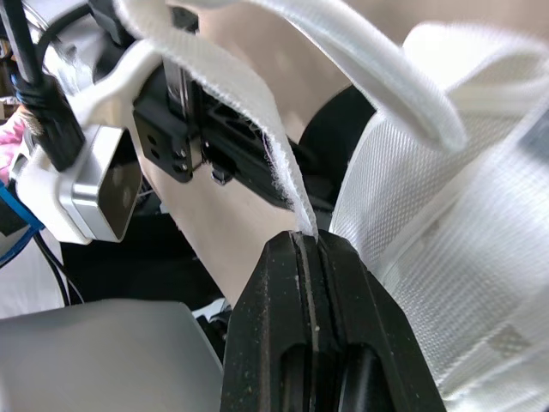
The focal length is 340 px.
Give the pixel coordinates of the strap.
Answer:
(258, 120)

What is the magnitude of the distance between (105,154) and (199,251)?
0.669 ft

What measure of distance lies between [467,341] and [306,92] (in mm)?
146

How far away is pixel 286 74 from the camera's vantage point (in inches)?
7.60

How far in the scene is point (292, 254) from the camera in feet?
0.245

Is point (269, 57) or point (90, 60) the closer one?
point (90, 60)

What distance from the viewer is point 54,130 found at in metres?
0.112

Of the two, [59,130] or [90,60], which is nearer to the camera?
[59,130]

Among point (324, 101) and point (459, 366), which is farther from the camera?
point (324, 101)

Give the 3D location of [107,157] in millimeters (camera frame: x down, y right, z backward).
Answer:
(-19, -64, -128)

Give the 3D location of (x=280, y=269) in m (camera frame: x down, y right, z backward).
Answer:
(0.013, 0.001, -0.069)

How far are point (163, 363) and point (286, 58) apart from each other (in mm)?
259

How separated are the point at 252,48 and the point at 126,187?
0.405 ft

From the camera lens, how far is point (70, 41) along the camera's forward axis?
0.533ft

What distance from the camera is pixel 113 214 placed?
138 mm

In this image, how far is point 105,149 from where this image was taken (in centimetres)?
12.9

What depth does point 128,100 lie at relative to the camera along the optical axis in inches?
5.89

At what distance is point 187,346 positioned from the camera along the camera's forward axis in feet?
0.996
